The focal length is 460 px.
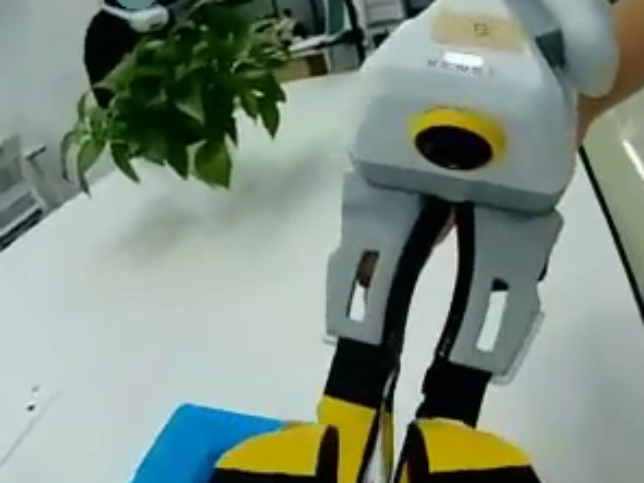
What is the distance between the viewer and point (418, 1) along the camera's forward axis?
522.1 centimetres

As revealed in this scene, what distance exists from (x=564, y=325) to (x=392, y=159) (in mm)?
297

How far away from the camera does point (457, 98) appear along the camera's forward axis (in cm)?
10.8

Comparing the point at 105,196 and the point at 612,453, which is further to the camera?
the point at 105,196

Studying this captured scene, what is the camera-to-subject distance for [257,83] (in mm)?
645

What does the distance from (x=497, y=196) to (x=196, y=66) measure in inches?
22.18

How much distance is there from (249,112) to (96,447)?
508 millimetres

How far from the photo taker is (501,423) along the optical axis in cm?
29.1

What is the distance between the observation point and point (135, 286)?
0.601 meters

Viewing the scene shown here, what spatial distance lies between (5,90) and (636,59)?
145.61 inches

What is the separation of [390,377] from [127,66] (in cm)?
70.3

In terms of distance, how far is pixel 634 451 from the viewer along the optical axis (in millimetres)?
230

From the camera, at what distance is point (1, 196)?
7.493 ft

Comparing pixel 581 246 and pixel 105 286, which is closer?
pixel 581 246

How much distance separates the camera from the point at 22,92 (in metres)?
2.637

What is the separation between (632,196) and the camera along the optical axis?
1912 mm

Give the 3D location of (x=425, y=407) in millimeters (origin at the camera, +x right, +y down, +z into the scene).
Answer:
(34, 57, 147)

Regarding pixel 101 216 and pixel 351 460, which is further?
pixel 101 216

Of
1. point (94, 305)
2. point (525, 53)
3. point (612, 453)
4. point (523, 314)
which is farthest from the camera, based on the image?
point (94, 305)

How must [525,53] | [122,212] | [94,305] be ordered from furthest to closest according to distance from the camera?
1. [122,212]
2. [94,305]
3. [525,53]

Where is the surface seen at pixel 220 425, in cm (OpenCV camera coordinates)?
(-7.4, 13.1, 30.6)

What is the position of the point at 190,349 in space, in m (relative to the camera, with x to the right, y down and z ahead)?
(-0.138, 0.112, 0.456)

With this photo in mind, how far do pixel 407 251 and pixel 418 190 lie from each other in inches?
0.89
